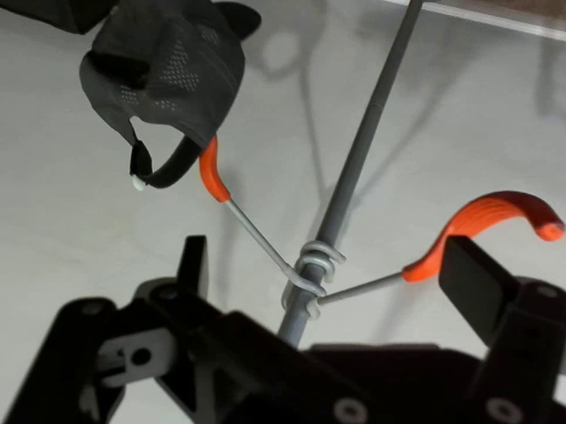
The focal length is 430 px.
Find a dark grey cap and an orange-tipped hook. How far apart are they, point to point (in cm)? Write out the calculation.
Dark grey cap: pixel (173, 77), depth ~ 31.9 cm
Orange-tipped hook: pixel (210, 171), depth ~ 38.5 cm
Offset across the image ~ 6.6 cm
Depth offset = 38.5 - 31.9 = 6.6 cm
Distance = sqrt(offset across the image**2 + depth offset**2) = sqrt(6.6**2 + 6.6**2) = 9.3 cm
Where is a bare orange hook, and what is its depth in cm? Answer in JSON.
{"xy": [497, 207], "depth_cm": 28.6}
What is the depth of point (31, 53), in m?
1.056
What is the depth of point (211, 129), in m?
0.347
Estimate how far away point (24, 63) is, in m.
1.031
